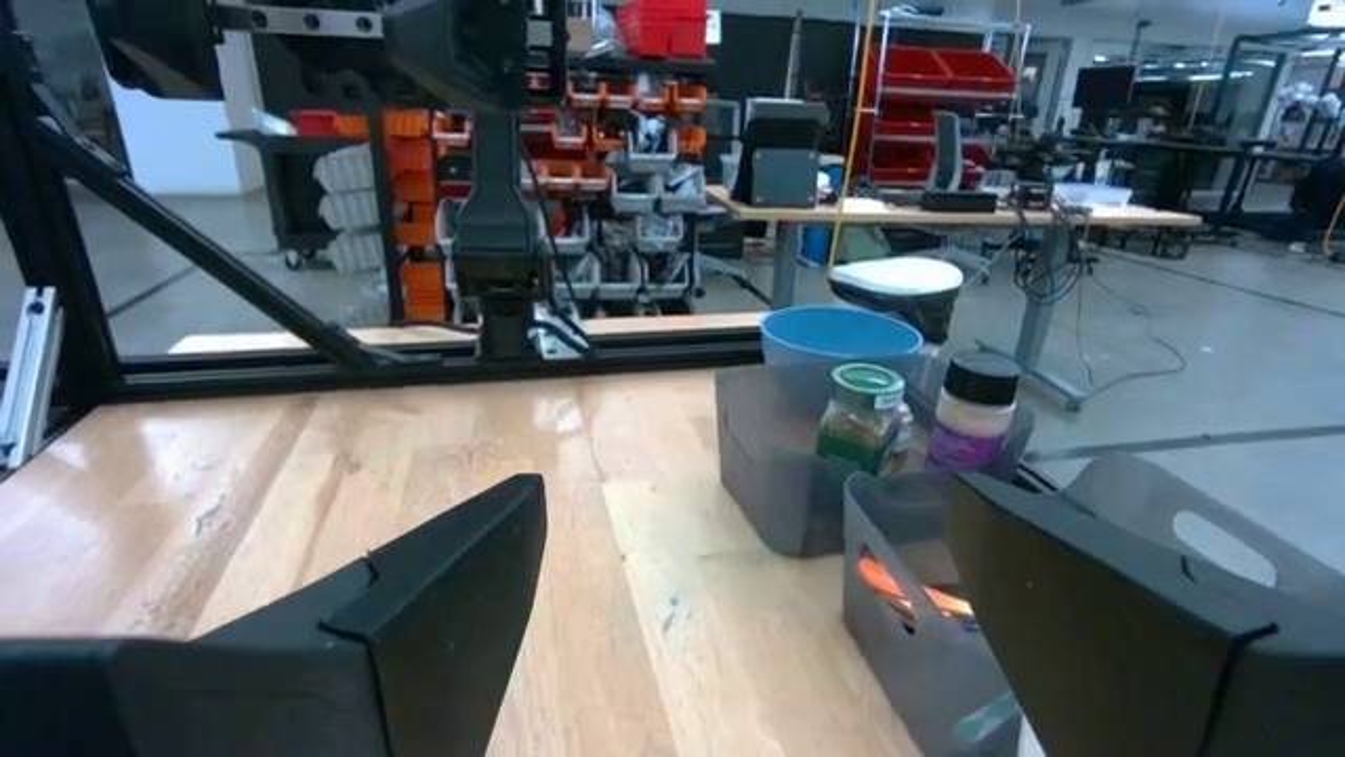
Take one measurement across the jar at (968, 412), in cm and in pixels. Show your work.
Real span ≈ 4.8 cm
Edge pixels: (936, 406), (1012, 420)
Span in pixels = sqrt((1012 - 936)^2 + (420 - 406)^2) = 77 px
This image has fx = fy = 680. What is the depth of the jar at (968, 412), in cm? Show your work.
Distance = focal length * real span / span in pixels = 680 * 4.8 / 77 = 42.4 cm
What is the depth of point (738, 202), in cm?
235.0
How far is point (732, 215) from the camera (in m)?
2.285
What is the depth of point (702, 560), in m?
0.431
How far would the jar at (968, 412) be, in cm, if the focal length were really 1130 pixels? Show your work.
Distance = focal length * real span / span in pixels = 1130 * 4.8 / 77 = 70.4 cm
